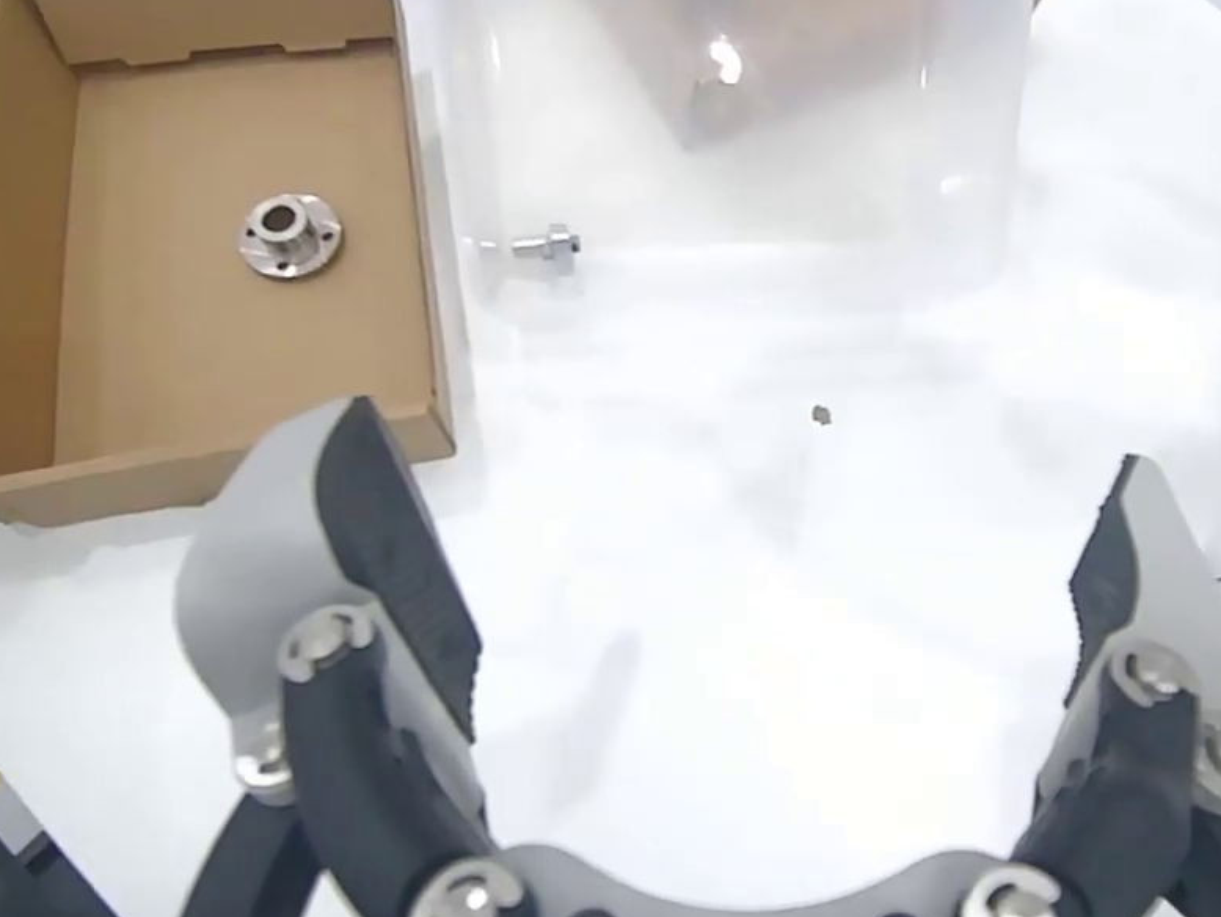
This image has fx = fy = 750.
The flanged hub near (291, 239) is roughly 6 centimetres across.
Looking through the camera, the flanged hub near (291, 239) is about 42 centimetres away.
